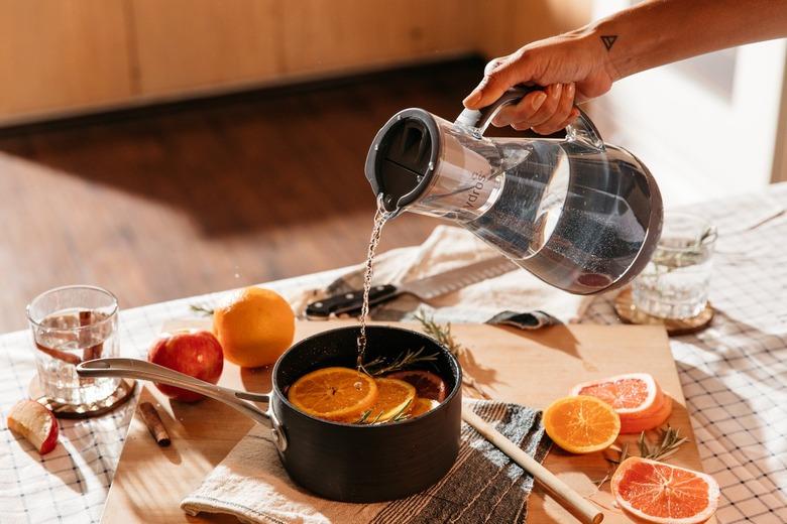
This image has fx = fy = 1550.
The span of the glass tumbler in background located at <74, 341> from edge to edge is eight centimetres.
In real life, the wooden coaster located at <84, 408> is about ten centimetres long.
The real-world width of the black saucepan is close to fourteen centimetres.
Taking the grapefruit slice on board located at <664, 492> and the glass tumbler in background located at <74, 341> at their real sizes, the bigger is the glass tumbler in background.
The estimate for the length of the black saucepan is thirty-two centimetres.
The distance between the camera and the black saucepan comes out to one hundred twenty-seven centimetres.
